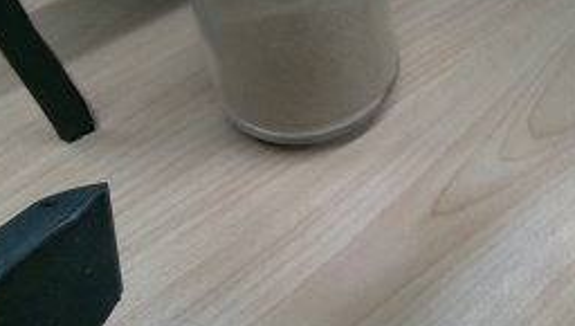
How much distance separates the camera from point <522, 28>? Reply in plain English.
176 mm from the camera.

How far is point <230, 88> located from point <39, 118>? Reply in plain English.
Best guess: 85 mm.

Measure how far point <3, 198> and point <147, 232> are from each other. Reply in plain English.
Close to 56 mm.

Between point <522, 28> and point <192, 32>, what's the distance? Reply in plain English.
~132 mm

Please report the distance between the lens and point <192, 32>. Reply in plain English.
212 mm or so.

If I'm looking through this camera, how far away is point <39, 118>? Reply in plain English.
About 188 mm.

